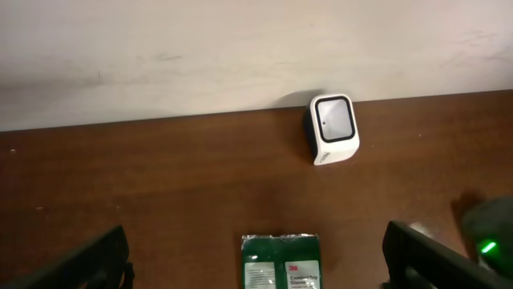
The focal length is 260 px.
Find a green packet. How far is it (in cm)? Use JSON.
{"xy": [280, 258], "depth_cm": 45.4}
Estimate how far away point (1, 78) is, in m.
0.369
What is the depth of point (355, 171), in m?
0.546
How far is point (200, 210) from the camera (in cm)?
47.6
